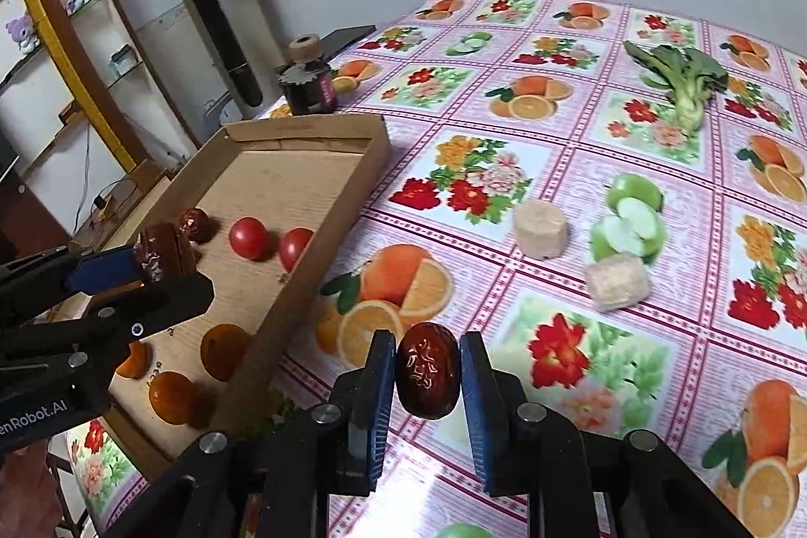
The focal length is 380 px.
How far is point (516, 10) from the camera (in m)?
0.485
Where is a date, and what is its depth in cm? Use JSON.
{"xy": [426, 363], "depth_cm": 10.9}
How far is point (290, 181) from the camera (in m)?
0.318
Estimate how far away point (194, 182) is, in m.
0.332
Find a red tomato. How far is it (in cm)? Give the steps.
Pixel: (293, 242)
Edge pixels: (281, 263), (302, 227)
Span in the image = √((302 - 281)² + (263 - 227)²) = 42 px
True span ≈ 2.7 cm
Depth = focal length · true span / span in the image = 380 · 2.7 / 42 = 24.4 cm
